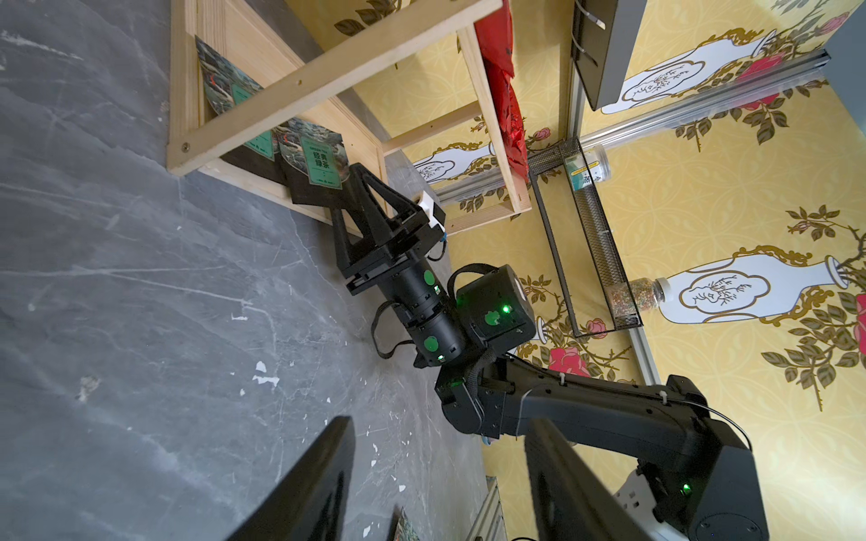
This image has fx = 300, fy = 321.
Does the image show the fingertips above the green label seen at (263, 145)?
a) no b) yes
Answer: a
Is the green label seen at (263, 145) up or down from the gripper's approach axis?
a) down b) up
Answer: b
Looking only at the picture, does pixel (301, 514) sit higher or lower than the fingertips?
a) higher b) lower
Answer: b
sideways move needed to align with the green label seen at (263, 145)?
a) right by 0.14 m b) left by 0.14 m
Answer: b
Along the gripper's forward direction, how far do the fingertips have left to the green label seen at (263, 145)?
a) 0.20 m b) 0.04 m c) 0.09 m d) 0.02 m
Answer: a
